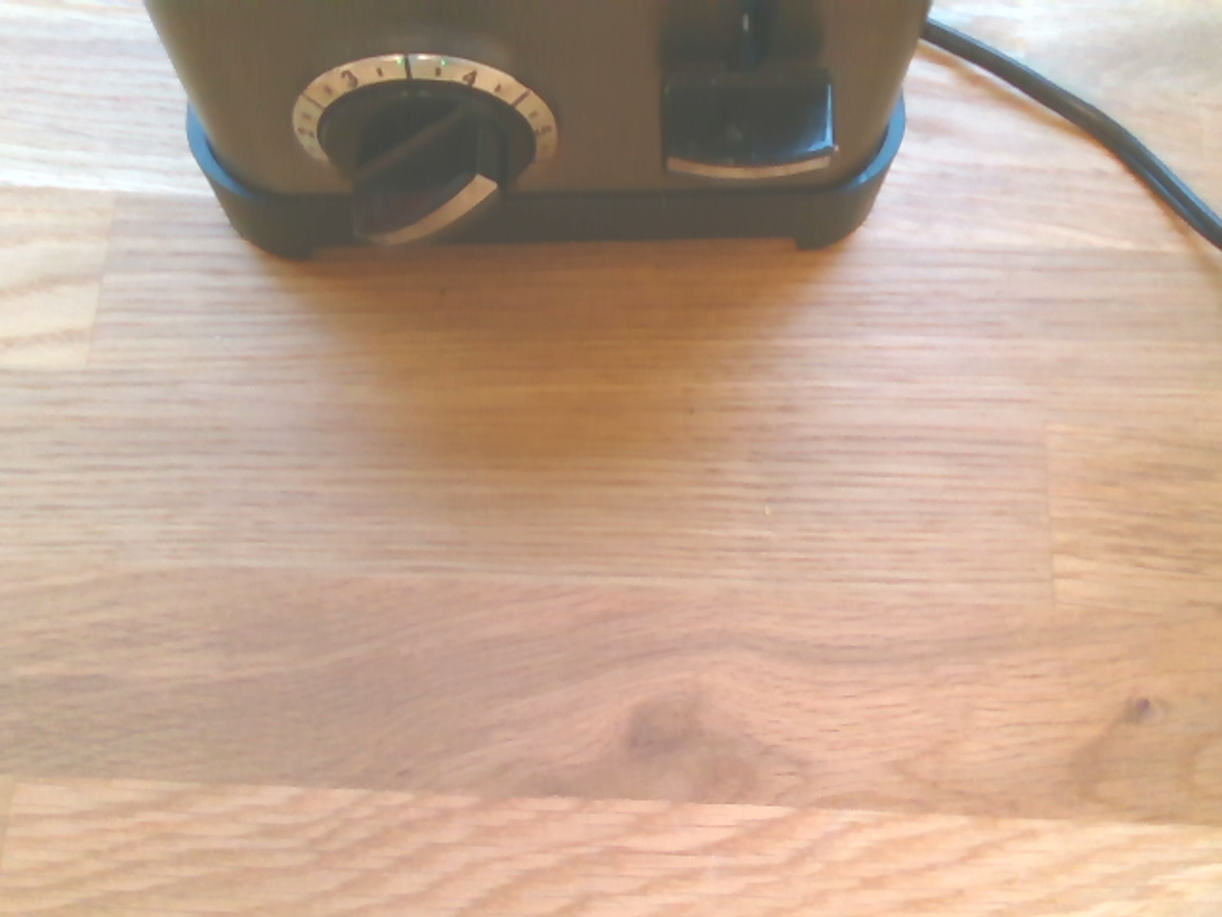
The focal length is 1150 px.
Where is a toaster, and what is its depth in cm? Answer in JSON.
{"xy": [354, 123], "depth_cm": 25.2}
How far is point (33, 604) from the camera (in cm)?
28.4
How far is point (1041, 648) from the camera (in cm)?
28.7
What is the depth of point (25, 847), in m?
0.267
